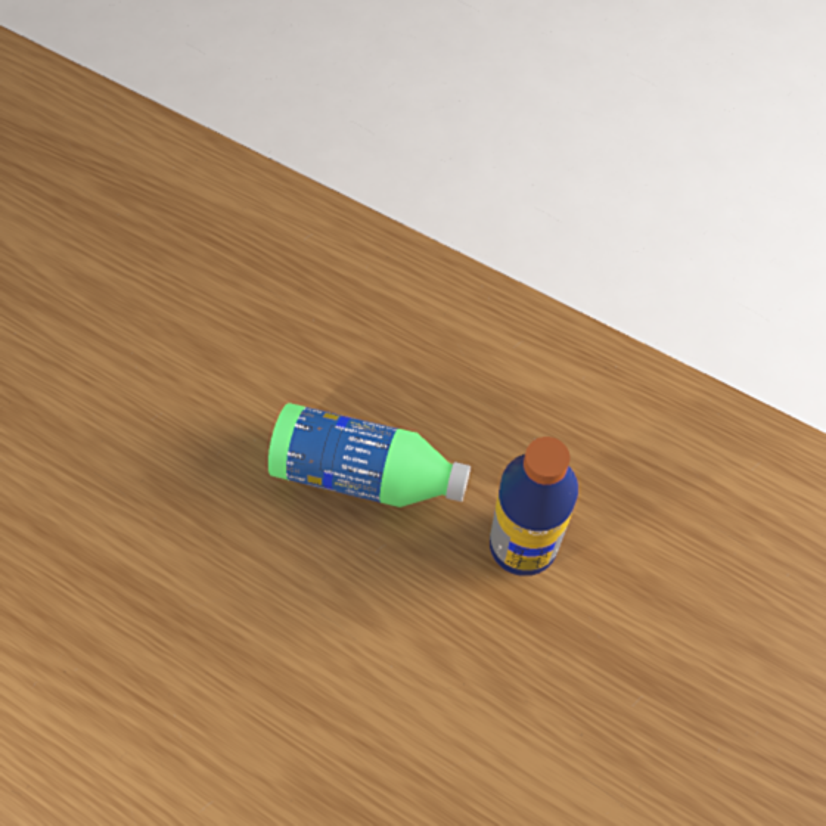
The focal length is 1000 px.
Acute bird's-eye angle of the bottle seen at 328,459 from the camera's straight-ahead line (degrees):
75
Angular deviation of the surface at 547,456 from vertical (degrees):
90
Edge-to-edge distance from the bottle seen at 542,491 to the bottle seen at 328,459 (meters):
0.029
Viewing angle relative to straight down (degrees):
28
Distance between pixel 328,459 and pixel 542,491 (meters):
0.189
